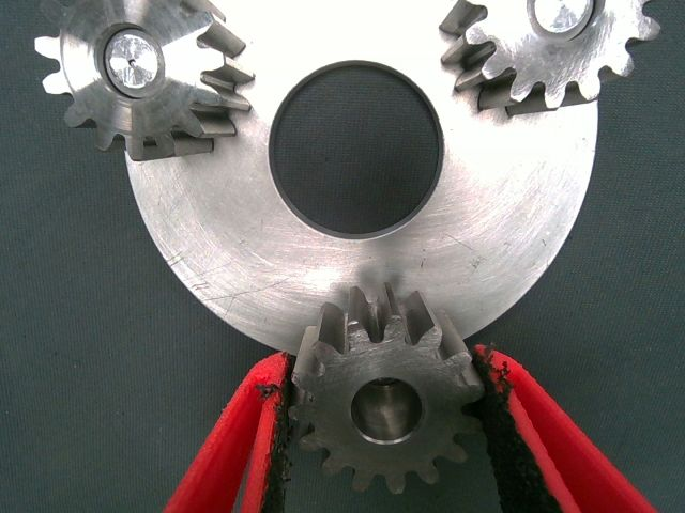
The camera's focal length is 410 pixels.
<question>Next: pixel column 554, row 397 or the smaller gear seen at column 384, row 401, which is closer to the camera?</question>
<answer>the smaller gear seen at column 384, row 401</answer>
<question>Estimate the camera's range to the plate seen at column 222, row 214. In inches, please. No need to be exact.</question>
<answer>approximately 5 inches</answer>
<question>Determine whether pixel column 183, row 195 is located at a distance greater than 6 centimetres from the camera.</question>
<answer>yes</answer>
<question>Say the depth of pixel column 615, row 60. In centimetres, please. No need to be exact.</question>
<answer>approximately 9 centimetres</answer>
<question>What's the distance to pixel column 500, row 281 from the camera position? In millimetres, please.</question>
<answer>approximately 129 millimetres</answer>
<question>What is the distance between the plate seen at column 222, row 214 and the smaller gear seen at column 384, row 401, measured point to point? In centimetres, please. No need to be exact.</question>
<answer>approximately 7 centimetres</answer>
